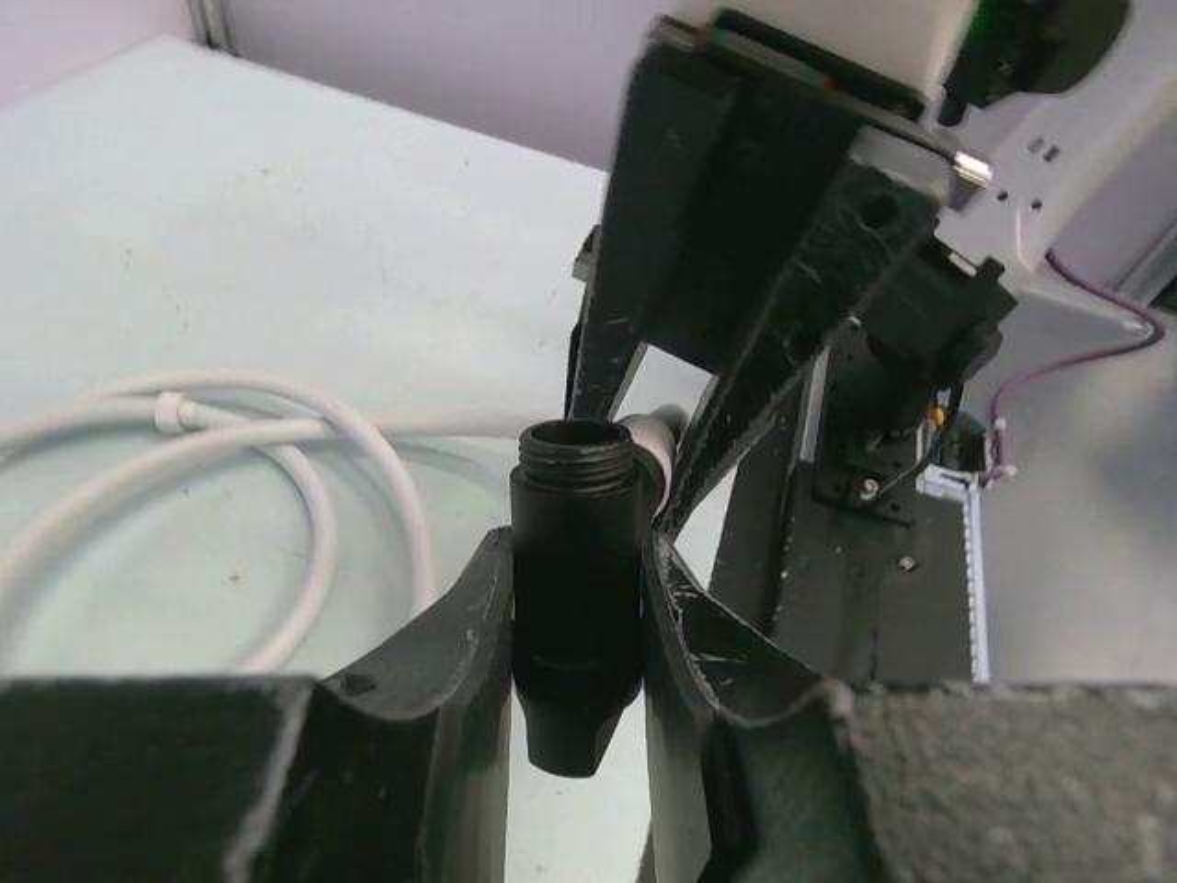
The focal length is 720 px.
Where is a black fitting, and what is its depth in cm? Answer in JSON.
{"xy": [582, 514], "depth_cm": 12.9}
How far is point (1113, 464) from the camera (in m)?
0.559
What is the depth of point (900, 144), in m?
0.150
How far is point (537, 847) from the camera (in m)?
0.325
